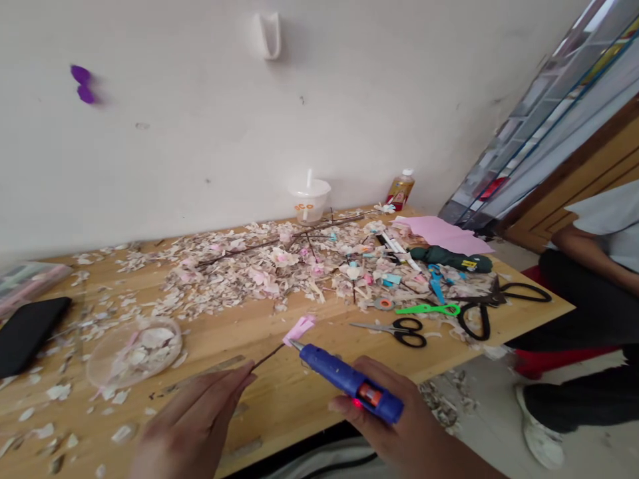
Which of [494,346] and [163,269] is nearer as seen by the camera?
[494,346]

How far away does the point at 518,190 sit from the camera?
1460 millimetres

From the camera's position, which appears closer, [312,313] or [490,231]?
[312,313]

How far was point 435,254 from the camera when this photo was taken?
0.51m

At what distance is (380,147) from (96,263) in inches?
33.17

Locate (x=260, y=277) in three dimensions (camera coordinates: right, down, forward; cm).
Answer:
(-12.0, 10.2, 42.8)

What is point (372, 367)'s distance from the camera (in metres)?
0.22

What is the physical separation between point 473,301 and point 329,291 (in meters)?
0.30

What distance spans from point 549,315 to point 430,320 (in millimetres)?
257

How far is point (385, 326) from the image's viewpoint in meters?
0.40

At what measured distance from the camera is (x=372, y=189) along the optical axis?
2.334ft

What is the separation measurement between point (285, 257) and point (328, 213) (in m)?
0.34

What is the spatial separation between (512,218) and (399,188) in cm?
151.3

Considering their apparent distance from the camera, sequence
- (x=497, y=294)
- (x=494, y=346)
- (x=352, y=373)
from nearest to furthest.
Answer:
(x=352, y=373) < (x=494, y=346) < (x=497, y=294)

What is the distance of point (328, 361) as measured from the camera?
7.92 inches

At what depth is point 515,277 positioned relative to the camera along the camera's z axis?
516 millimetres

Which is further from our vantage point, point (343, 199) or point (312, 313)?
point (343, 199)

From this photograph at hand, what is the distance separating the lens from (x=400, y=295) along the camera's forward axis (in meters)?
0.45

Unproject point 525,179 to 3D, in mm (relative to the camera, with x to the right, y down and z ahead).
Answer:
(1340, -520, 1389)

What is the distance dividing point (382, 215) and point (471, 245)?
0.896ft

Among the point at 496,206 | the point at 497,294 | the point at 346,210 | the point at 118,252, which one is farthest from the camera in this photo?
the point at 496,206

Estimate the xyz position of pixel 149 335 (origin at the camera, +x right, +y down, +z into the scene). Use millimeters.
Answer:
(-293, 217, 360)

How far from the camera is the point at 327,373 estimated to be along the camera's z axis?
0.20 meters
